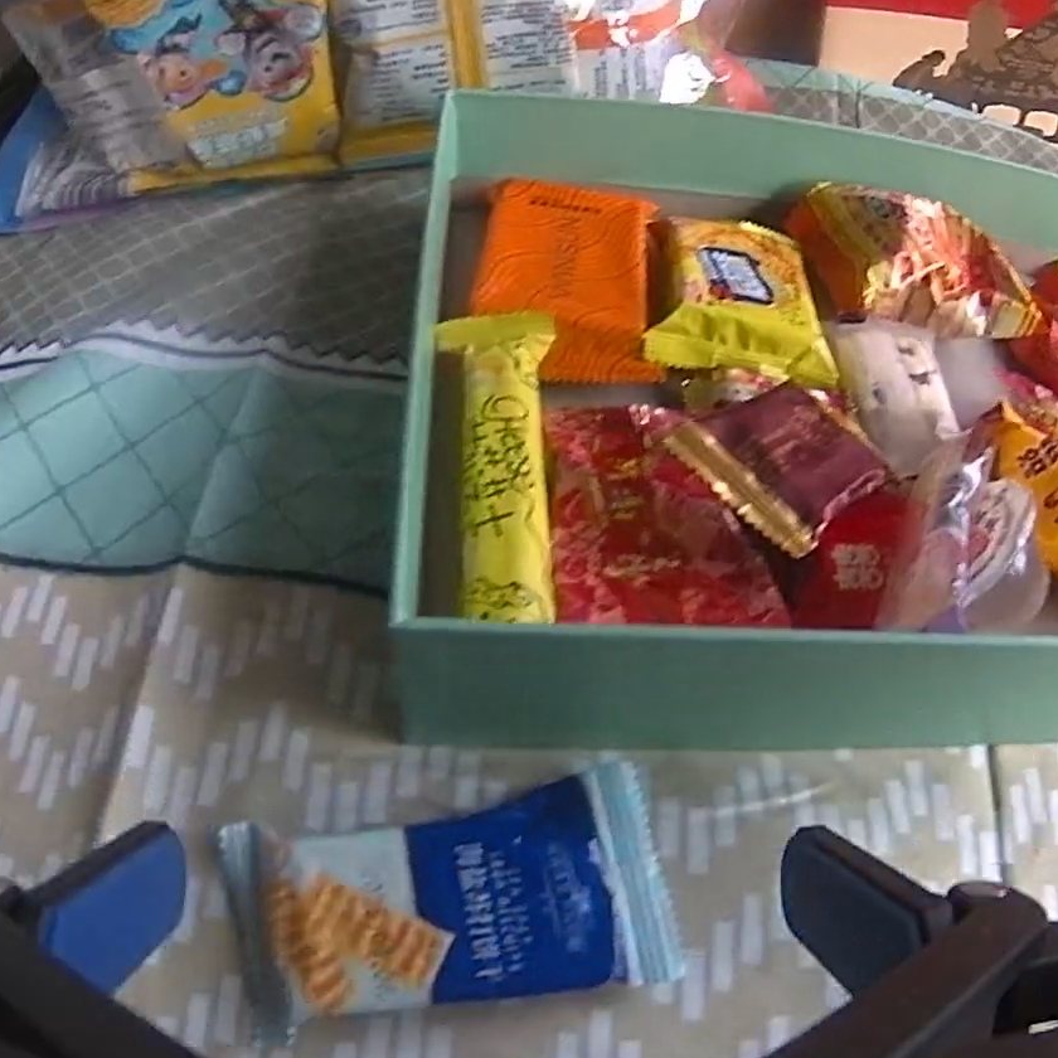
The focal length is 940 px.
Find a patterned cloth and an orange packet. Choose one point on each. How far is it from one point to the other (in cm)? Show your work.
Patterned cloth: at (30, 556), depth ≈ 26.2 cm
Orange packet: at (563, 248), depth ≈ 31.2 cm
Difference across the image ≈ 19.9 cm
Depth difference = 31.2 - 26.2 = 5.0 cm
Total distance = √(difference across the image² + depth difference²) = √(19.9² + 5.0²) = 20.5 cm
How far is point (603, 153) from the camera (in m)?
0.335
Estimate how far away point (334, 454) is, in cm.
28.4
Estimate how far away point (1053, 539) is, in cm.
23.5
